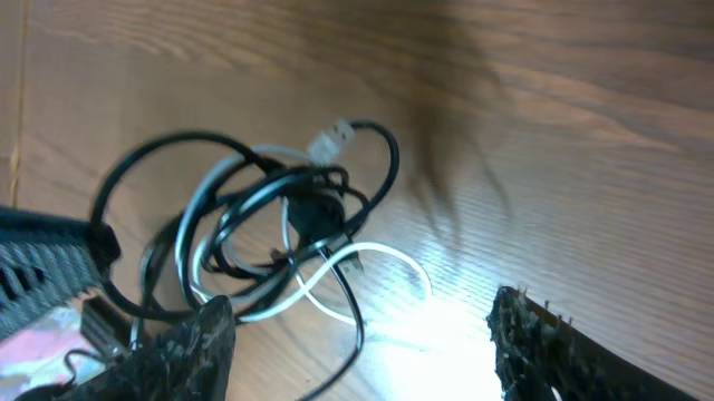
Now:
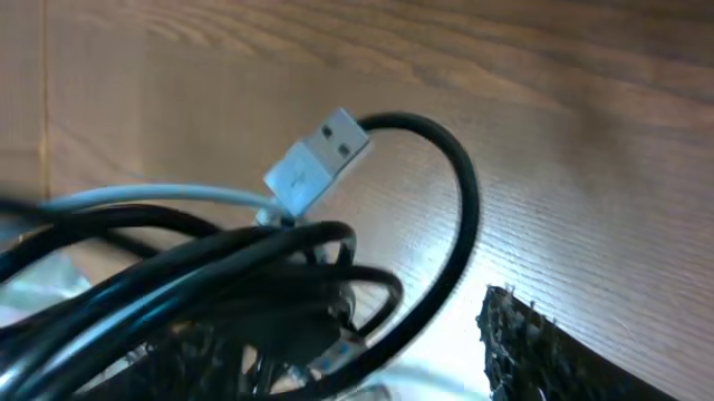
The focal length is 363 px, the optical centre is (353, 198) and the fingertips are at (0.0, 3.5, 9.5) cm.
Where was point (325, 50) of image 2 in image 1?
[294, 65]
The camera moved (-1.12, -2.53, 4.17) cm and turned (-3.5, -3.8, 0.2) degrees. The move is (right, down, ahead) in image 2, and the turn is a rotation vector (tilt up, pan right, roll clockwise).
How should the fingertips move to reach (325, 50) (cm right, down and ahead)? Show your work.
Match in image 1: (294, 65)
Lens distortion: small
With the camera's turn undone = (294, 65) rotated by (3.5, 3.8, -0.2) degrees = (317, 41)
Parallax in y = 41 - 50 = -9 px, too small to triangulate
Depth ≈ 29.3 cm
Right of the camera = (x - centre x) * depth / focal length = (325 - 353) * 29.3 / 363 = -2.3 cm
Down from the camera = (y - centre y) * depth / focal length = (50 - 198) * 29.3 / 363 = -11.9 cm
Offset = (right, down, depth) - fingertips = (-2.3, -11.9, 29.3) - (0.0, 3.5, 9.5) = (-2.3, -15.4, 19.8) cm
Would the fingertips close on that exact spot? no
